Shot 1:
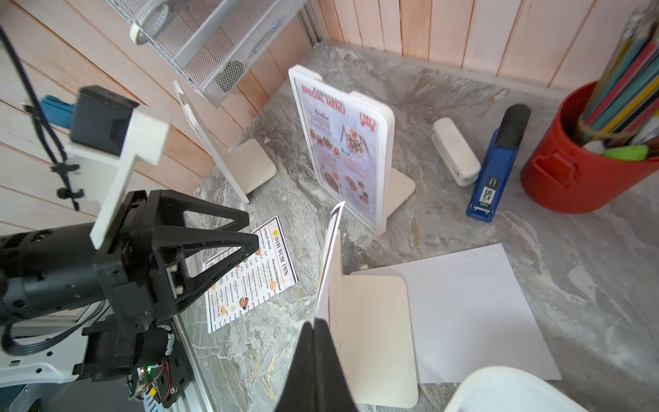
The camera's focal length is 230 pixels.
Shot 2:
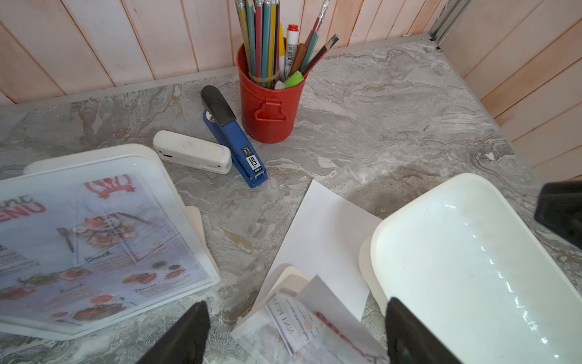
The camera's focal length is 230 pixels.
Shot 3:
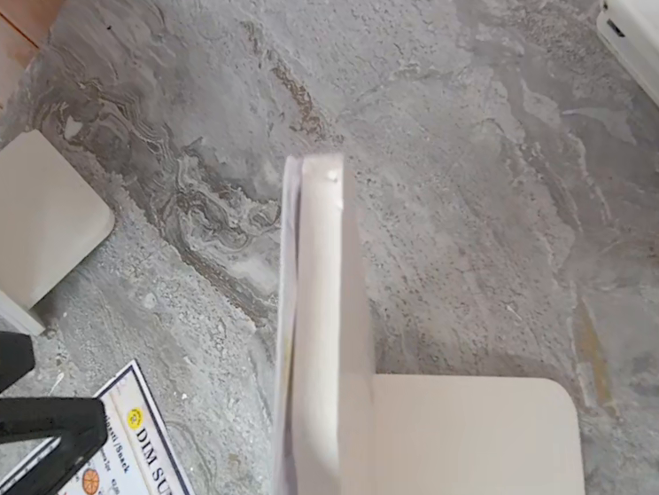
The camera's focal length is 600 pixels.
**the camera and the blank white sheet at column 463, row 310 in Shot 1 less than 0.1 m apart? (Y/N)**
N

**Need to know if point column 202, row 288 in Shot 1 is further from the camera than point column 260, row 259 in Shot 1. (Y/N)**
N

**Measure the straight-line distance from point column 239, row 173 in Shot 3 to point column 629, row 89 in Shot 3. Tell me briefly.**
Straight line: 0.228 m.

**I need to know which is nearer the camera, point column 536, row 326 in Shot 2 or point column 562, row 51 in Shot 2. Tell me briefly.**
Point column 536, row 326 in Shot 2 sits closer.

